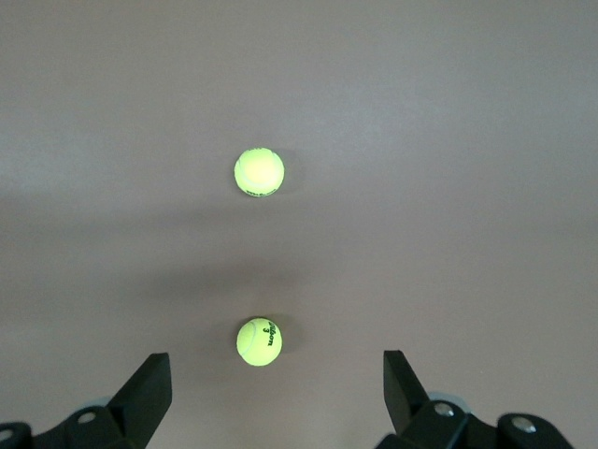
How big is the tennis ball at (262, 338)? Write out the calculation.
Actual size ≈ 6.5 cm
Endpoints: (243, 358), (275, 326)
Size in pixels = √((275 - 243)² + (358 - 326)²) = 45 px
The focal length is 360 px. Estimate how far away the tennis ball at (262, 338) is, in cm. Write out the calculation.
Distance from the camera = focal length · actual size / size in pixels = 360 · 6.5 / 45 = 52.0 cm
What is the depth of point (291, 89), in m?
0.513
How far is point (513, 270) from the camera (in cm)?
56.4
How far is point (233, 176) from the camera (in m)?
0.533
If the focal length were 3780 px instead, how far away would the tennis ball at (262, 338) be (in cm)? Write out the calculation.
Distance from the camera = focal length · actual size / size in pixels = 3780 · 6.5 / 45 = 546.0 cm
